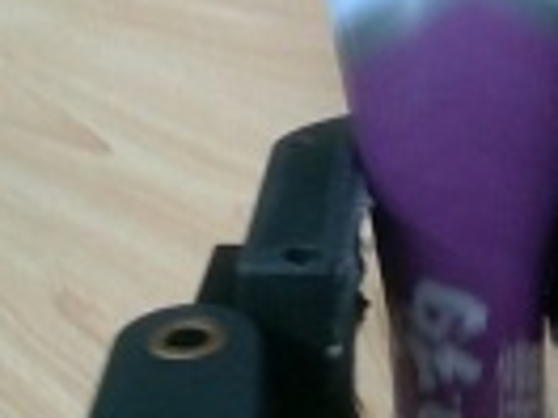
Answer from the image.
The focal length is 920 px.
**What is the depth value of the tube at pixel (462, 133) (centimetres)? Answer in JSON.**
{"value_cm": 8}

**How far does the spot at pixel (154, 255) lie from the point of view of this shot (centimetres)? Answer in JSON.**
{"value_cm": 30}

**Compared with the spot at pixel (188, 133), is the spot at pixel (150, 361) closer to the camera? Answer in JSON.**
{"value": true}

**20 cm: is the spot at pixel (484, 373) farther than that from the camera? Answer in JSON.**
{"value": false}

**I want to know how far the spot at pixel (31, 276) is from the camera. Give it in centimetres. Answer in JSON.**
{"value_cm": 31}

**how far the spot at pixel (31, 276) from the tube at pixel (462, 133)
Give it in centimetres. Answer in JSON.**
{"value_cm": 25}

